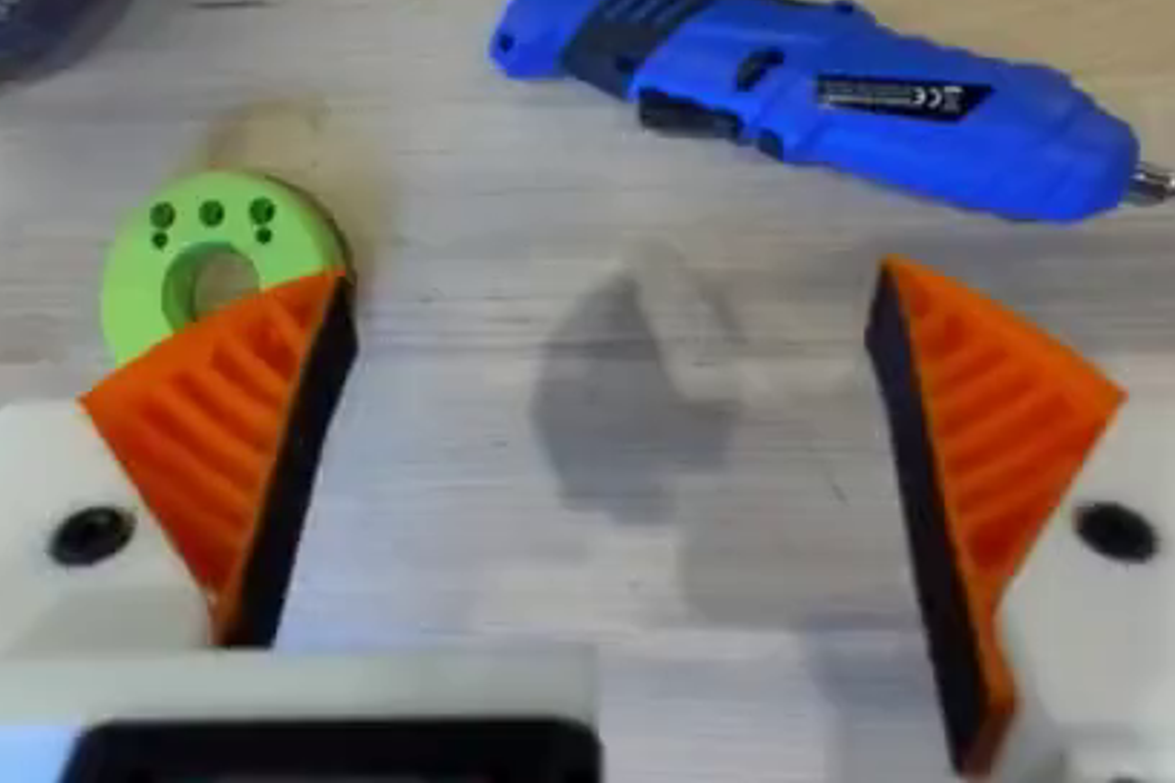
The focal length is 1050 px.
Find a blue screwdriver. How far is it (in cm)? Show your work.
Location: (744, 64)
Edge pixels: (512, 6), (1171, 170)
Size in pixels = sqrt((1171 - 512)^2 + (170 - 6)^2) = 679 px
Physical size: about 22.0 cm
Depth = focal length * physical size / size in pixels = 1050 * 22.0 / 679 = 34.0 cm
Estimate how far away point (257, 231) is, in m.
0.373
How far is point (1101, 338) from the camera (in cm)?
34.1
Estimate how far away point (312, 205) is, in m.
0.380
